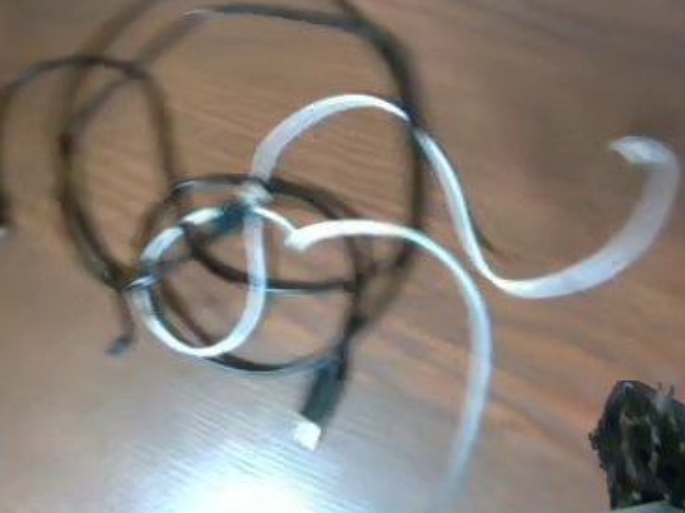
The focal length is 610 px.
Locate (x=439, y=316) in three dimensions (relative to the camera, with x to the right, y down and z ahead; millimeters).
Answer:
(48, 30, 313)

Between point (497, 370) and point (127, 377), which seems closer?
point (497, 370)

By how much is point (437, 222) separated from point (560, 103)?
8.6 cm

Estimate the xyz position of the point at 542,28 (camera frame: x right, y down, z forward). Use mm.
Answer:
(103, -119, 323)

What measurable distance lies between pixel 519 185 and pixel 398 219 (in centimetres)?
6.3

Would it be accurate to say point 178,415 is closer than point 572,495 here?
No

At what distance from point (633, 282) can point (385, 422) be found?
13.6cm

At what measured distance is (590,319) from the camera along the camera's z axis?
0.989ft

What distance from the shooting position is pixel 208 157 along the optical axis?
0.35 meters

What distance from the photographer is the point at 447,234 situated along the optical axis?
1.043 ft

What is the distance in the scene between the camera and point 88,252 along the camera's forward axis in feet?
1.16

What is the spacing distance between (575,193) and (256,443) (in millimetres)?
206

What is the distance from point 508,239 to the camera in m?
0.31

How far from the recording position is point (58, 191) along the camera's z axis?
1.190ft

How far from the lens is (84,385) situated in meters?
0.34

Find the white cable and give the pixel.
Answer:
[340, 101]

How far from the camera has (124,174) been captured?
0.36 meters
